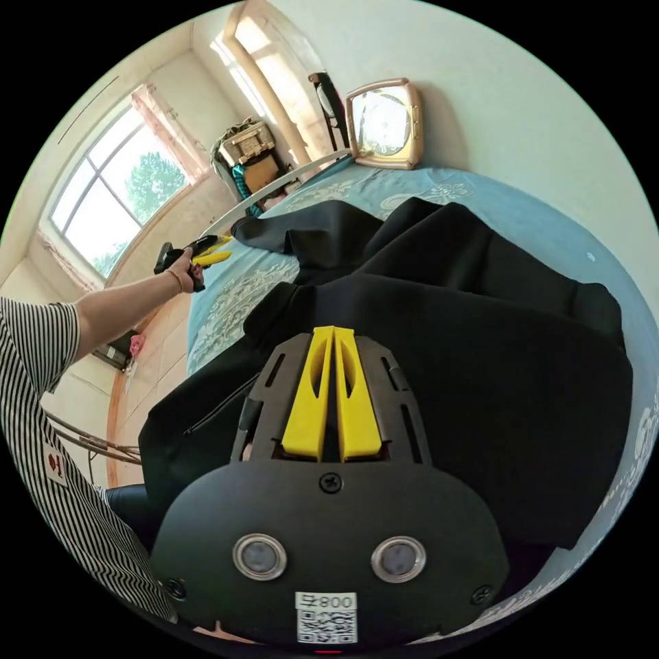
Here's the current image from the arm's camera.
### What's the difference between how far the spot at pixel (367, 268) is and how far the spot at pixel (254, 499) is from the camera, in centimeters?
about 22.0cm

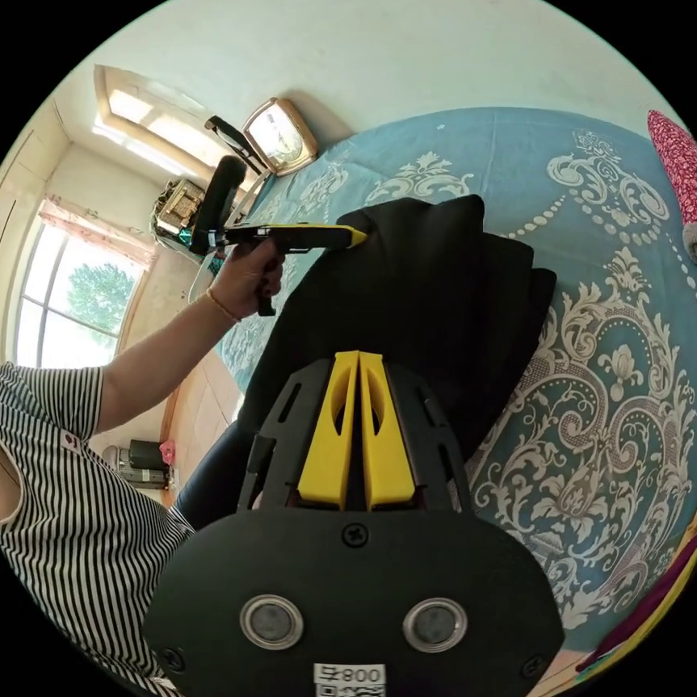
### What's the difference between how far the spot at pixel (172, 484) is and how far the spot at pixel (545, 464) is from the camera, in centimeters?
about 220.7cm

